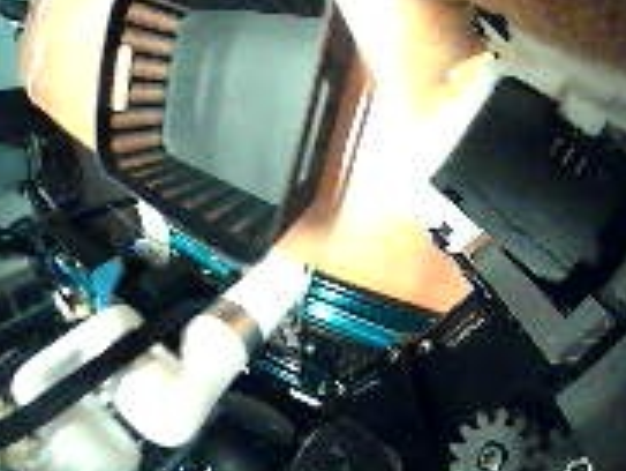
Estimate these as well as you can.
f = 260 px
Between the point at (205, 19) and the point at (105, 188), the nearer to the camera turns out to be the point at (205, 19).
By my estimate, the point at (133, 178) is 357 millimeters from the camera.
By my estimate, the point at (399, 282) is 362 millimeters from the camera.
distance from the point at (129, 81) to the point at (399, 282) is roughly 533 millimeters
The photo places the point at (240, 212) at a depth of 351 millimeters.
